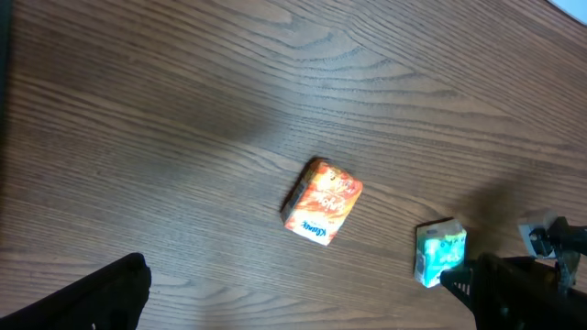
### What is the Euclidean distance between the surface at <548, 53> and the surface at <81, 207> in centimetres?
Roughly 49.3 cm in a straight line.

### Need depth of the surface at <156, 80> from the camera. I need it in centimetres.
The surface at <156, 80> sits about 25.2 cm away.

### what is distance of the surface at <215, 60> to the camera
I need it in centimetres.
That's 25.6 cm.

### Need depth of the surface at <548, 53> from the camera. I need it in centimetres.
About 31.0 cm.

### Find which of the surface at <246, 21> and the surface at <428, 126> lies farther from the camera.
The surface at <428, 126>.

